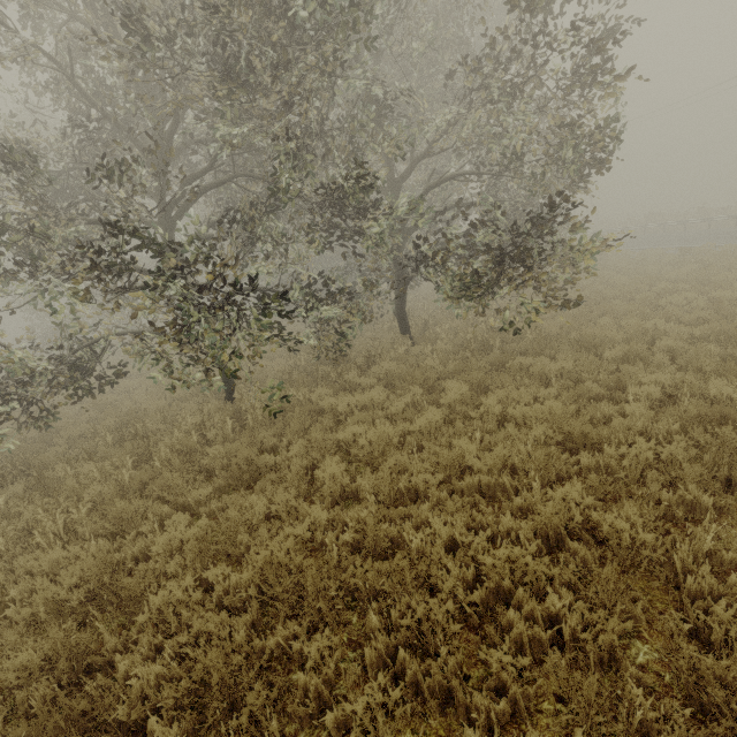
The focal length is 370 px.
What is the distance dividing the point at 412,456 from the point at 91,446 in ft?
26.7

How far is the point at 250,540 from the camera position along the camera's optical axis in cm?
500

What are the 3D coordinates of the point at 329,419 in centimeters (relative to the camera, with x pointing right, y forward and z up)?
(-87, 830, -115)

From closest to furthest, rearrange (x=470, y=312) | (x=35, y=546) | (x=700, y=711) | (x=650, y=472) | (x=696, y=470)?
(x=700, y=711) → (x=696, y=470) → (x=650, y=472) → (x=35, y=546) → (x=470, y=312)

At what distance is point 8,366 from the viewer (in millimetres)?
8398

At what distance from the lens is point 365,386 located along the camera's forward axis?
31.9ft

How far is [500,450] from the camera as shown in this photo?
553 centimetres

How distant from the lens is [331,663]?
328 cm

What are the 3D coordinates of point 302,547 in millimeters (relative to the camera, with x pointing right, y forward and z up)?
(-871, 4848, -2356)

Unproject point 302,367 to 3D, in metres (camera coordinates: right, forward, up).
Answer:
(-2.22, 12.33, 0.02)

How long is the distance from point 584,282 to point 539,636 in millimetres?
17156

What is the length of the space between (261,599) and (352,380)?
6.30m

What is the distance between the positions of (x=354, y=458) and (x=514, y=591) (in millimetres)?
3593

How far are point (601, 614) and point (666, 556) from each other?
1337 millimetres

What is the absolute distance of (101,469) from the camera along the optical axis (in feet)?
23.7

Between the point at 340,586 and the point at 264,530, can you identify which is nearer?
the point at 340,586

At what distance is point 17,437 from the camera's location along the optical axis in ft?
35.6

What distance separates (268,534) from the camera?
4.97m

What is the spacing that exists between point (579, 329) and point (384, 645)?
10.2 meters

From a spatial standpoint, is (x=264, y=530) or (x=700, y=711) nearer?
(x=700, y=711)

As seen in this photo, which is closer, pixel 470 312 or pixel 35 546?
pixel 35 546

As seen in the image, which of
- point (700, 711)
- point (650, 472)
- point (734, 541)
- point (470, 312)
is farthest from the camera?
point (470, 312)

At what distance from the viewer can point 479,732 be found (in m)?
2.67
